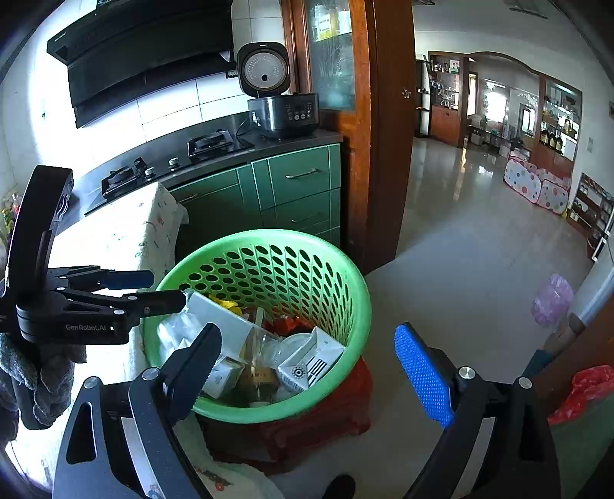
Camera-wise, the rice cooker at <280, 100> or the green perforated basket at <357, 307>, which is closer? the green perforated basket
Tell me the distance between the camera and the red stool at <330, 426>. 50.2 cm
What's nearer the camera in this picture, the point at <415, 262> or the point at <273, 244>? the point at <273, 244>
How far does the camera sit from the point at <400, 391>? 81.6 cm
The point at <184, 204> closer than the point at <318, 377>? no
